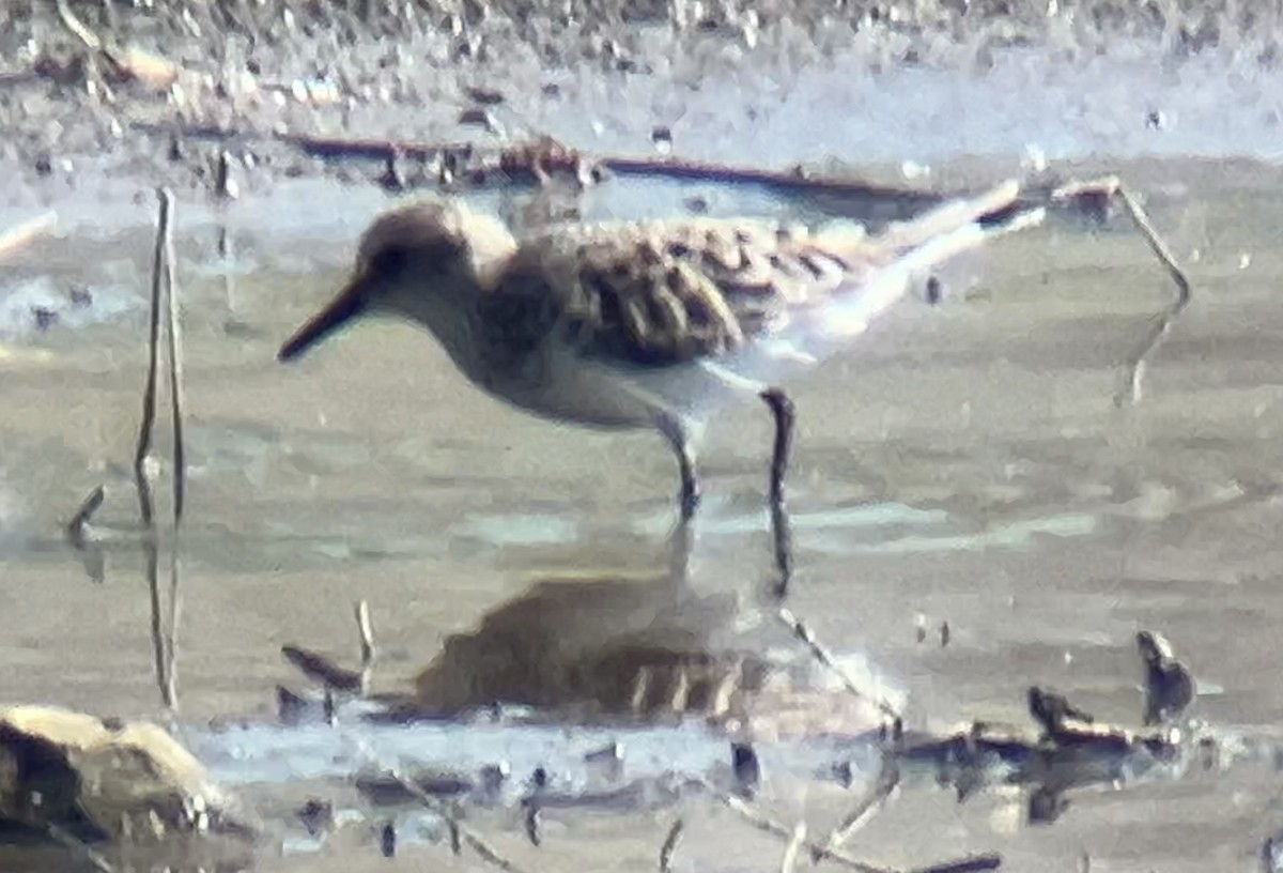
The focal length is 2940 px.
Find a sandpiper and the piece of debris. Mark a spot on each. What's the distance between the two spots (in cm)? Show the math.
Sandpiper: pixel (643, 304), depth ≈ 52.4 cm
Piece of debris: pixel (1162, 679), depth ≈ 51.2 cm
Offset across the image ≈ 11.2 cm
Depth offset = 52.4 - 51.2 = 1.2 cm
Total distance = √(offset across the image² + depth offset²) = √(11.2² + 1.2²) = 11.3 cm
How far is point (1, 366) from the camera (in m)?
0.552
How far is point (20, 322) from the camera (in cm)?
55.7
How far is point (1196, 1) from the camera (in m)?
0.576
